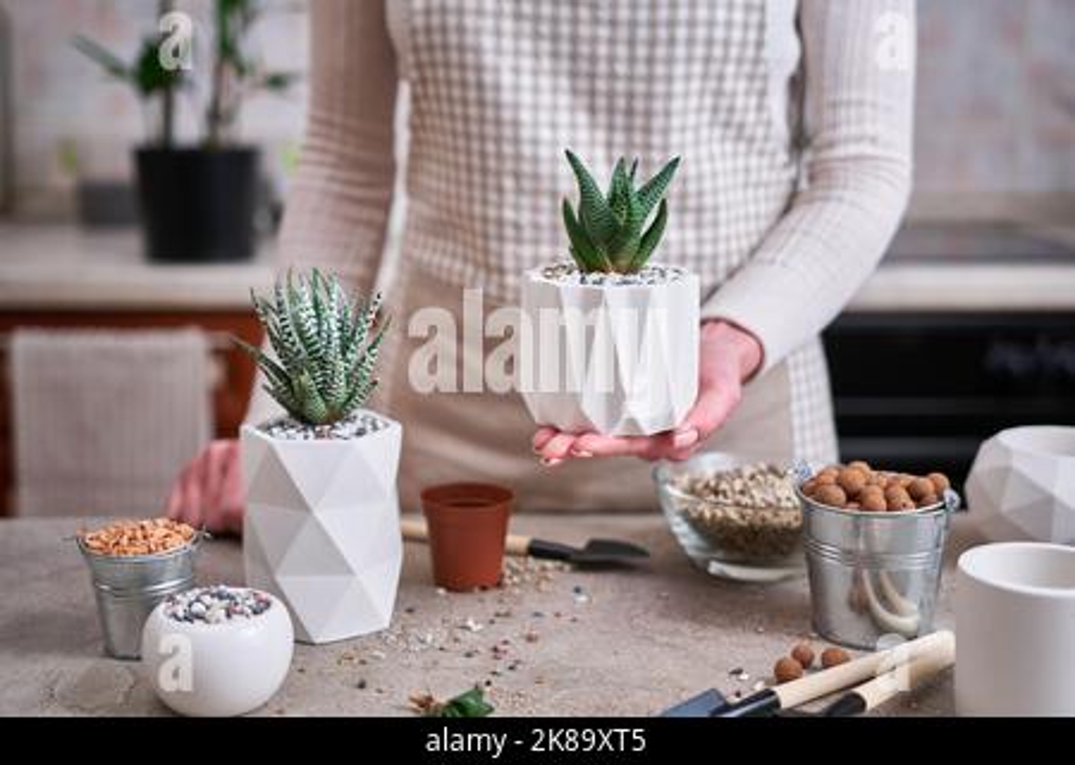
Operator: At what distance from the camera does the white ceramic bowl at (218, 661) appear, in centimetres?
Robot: Around 143.1 cm.
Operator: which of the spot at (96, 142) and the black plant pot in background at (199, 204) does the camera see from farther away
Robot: The spot at (96, 142).
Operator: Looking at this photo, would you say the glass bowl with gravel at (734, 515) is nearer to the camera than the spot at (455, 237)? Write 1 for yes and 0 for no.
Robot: 1
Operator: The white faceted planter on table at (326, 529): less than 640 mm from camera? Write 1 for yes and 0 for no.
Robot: 0
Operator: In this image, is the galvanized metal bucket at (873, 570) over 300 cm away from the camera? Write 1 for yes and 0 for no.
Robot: 0
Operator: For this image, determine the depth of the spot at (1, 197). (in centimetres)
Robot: Depth: 325.7 cm.
